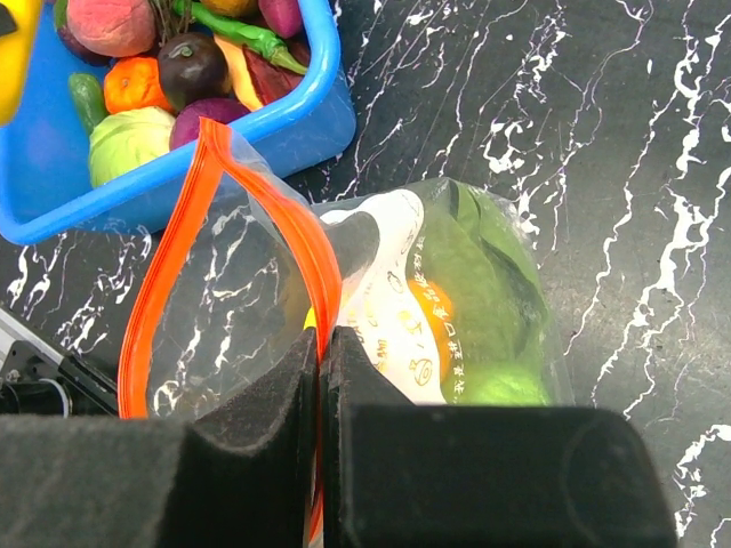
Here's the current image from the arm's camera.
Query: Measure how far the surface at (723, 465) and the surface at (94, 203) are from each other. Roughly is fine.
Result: 44 centimetres
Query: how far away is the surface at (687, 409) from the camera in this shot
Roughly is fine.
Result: 31 centimetres
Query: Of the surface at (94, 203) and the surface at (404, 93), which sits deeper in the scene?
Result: The surface at (404, 93)
